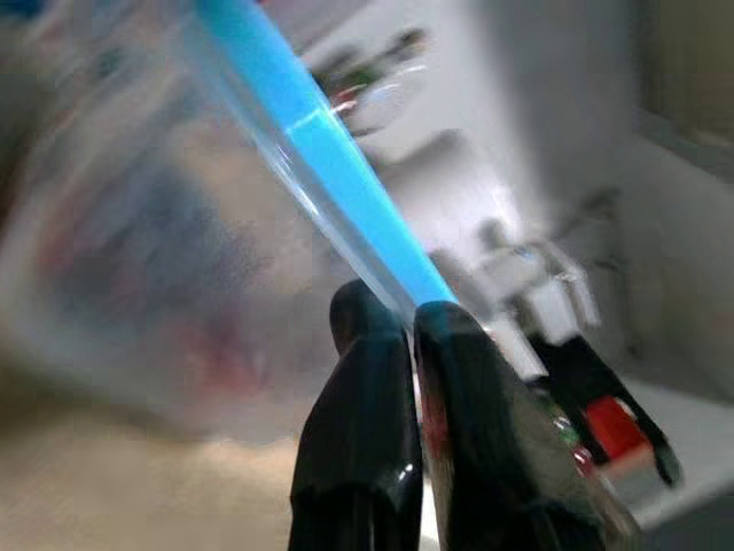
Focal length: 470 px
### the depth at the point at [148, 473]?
The point at [148, 473] appears at a camera distance of 0.151 metres.

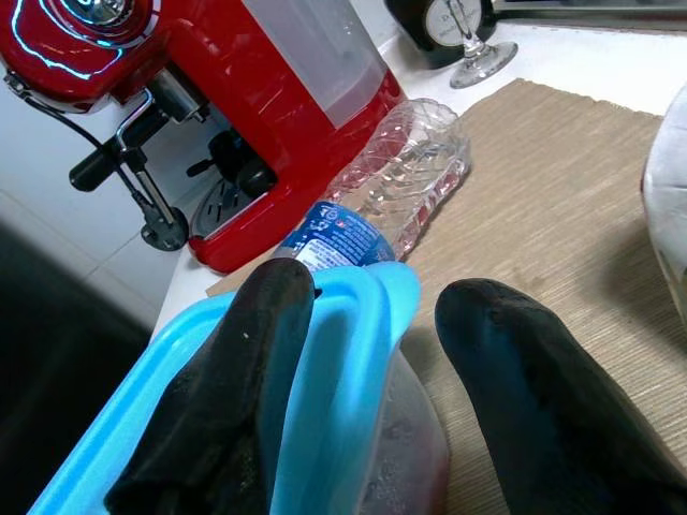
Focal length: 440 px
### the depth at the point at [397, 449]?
The point at [397, 449] appears at a camera distance of 0.125 metres.

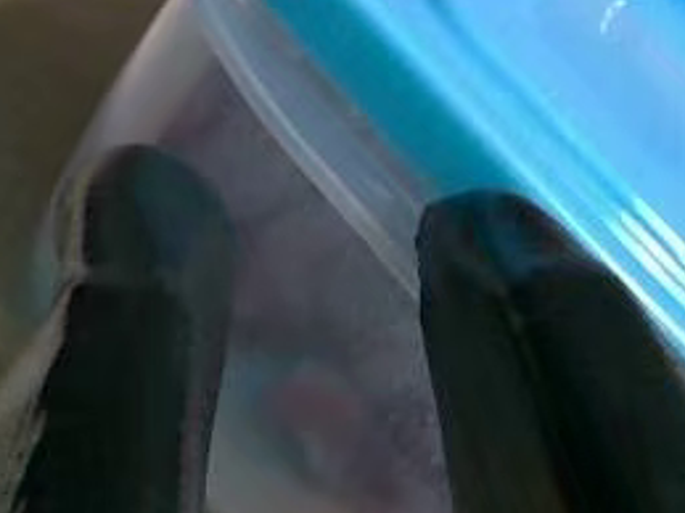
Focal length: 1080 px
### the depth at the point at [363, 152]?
The point at [363, 152] appears at a camera distance of 0.120 metres.

